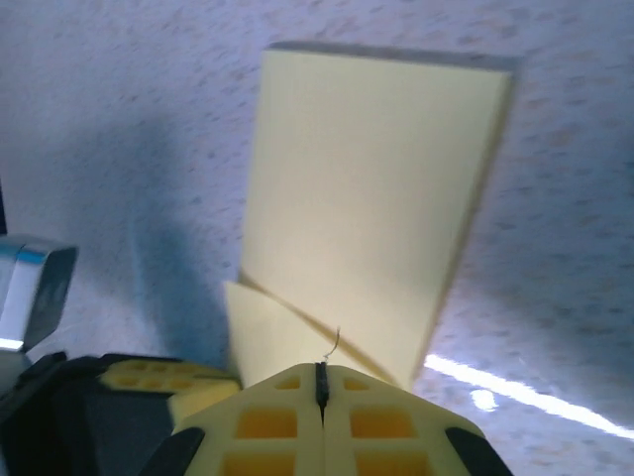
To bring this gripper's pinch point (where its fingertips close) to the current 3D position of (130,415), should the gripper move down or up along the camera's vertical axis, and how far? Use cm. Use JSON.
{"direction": "down", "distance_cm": 3.7}

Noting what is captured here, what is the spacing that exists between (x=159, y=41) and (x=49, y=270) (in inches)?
5.25

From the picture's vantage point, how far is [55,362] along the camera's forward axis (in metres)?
0.185

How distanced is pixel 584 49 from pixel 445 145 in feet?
0.123

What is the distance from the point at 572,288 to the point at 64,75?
38.0 cm

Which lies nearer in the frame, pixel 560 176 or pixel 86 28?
pixel 560 176

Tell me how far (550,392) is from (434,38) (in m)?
0.101

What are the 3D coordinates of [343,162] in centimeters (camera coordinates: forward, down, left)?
(13.6, -2.8, -0.9)

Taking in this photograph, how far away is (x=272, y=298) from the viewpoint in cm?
17.2

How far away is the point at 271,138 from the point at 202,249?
0.078 meters

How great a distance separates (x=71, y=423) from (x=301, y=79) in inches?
6.45

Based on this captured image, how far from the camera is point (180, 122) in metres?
0.204

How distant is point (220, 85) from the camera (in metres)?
0.177

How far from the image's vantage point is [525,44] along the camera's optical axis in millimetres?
94

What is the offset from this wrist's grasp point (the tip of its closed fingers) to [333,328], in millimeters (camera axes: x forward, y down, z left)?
(57, -1, -4)

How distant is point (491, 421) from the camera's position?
11.2 centimetres

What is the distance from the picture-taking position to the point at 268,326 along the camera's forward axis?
0.579 feet

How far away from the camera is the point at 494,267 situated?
106mm

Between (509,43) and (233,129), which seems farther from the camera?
(233,129)

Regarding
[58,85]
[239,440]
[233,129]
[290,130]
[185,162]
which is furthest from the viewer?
[58,85]

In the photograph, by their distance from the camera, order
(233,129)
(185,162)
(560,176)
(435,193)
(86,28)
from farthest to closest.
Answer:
(86,28) > (185,162) > (233,129) > (435,193) > (560,176)

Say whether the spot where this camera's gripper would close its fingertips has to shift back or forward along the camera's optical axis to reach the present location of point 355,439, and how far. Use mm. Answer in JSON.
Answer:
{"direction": "back", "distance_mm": 33}

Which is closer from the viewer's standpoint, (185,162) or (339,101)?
(339,101)

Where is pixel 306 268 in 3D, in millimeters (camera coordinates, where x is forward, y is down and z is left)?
(155, 10, 5)

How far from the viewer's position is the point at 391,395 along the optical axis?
74 mm

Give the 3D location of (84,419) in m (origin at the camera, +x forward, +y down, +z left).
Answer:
(0.156, 0.072, 0.095)

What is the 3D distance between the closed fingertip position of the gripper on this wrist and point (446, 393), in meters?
0.049
